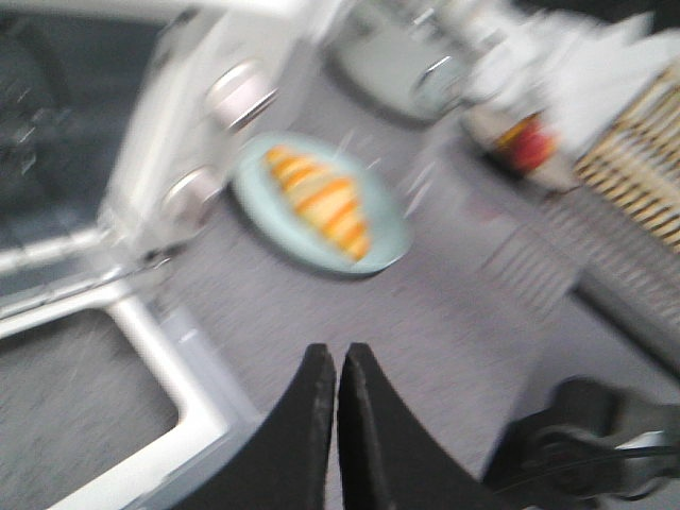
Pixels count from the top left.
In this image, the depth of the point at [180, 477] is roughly 27 centimeters.
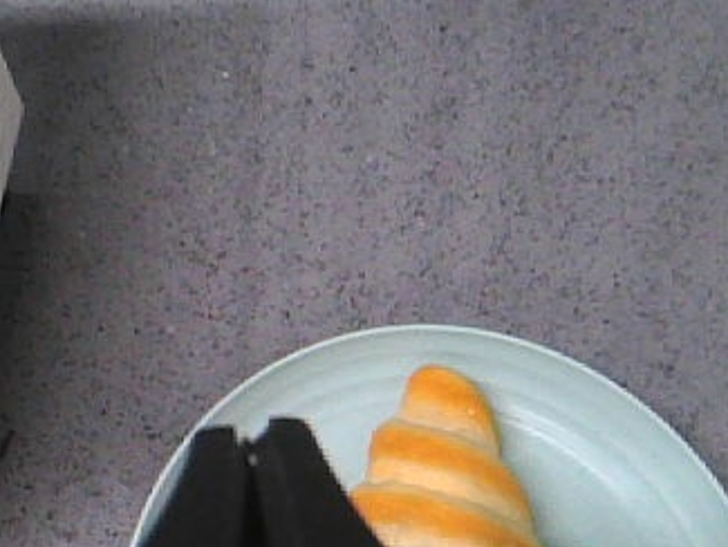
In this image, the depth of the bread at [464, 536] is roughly 34 centimeters.
